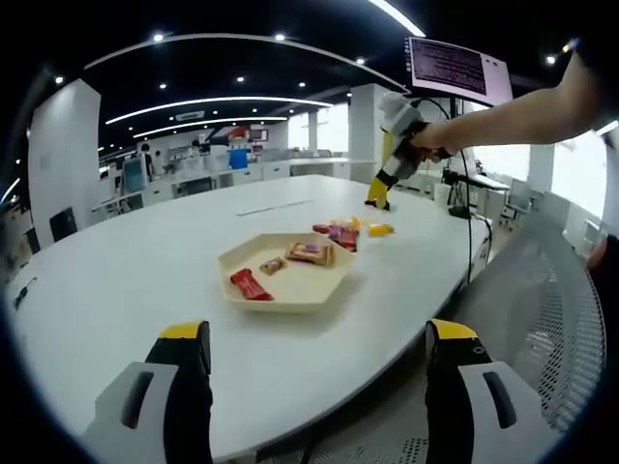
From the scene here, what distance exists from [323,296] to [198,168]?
2.400 metres

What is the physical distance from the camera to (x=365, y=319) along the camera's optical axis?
0.230 meters

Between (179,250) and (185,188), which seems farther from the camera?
(185,188)

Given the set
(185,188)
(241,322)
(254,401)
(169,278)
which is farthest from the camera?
(185,188)

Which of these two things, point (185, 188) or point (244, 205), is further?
point (185, 188)

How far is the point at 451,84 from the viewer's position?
0.588 meters

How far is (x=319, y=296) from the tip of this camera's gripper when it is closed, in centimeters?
14.7

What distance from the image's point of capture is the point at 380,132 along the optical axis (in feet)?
12.730

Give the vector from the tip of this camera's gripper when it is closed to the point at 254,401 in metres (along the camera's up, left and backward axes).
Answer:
(-0.096, 0.052, -0.006)

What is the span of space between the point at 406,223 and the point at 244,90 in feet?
16.949

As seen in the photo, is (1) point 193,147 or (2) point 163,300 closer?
(2) point 163,300

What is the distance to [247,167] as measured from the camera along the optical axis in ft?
7.642

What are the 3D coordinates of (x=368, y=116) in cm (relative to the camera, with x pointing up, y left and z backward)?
(257.5, -110.4, -377.8)

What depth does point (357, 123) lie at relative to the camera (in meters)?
4.049

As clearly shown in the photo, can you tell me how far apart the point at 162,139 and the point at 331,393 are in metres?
7.050

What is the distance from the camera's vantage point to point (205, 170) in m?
2.146

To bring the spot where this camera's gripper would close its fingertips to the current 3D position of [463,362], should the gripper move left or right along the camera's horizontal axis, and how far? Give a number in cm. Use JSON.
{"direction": "right", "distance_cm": 6.6}

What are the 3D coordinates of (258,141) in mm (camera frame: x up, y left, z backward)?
(2545, 1573, -4959)

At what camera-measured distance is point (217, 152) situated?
216.5 cm

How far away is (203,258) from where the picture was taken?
1.187 ft

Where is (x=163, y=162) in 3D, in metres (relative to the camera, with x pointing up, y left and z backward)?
(2.094, 4.398, -4.377)

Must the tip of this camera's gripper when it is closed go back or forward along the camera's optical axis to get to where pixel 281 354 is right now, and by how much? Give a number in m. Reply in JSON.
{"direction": "forward", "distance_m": 0.060}

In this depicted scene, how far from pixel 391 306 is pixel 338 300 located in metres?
0.072

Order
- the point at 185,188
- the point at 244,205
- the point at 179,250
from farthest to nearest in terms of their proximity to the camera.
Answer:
1. the point at 185,188
2. the point at 244,205
3. the point at 179,250

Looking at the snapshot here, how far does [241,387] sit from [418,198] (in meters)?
0.906

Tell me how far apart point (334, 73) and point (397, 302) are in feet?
15.311

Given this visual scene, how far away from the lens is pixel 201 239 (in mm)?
446
